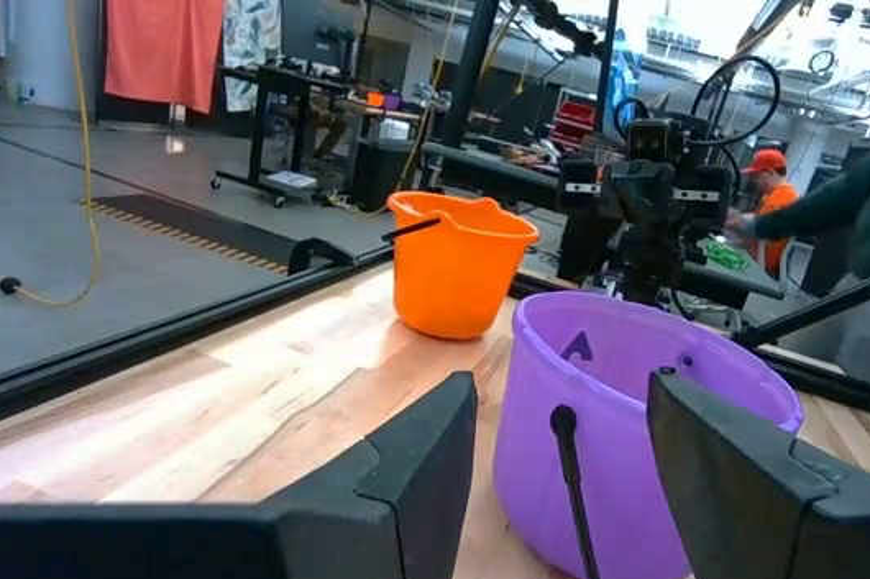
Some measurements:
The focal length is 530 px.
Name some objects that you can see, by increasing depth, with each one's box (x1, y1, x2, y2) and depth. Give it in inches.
- orange bucket: [387, 192, 538, 340]; 21.1 in
- black floor mat: [94, 194, 295, 274]; 127.4 in
- black rolling cart: [210, 66, 350, 208]; 159.9 in
- red cloth: [105, 0, 225, 113]; 202.0 in

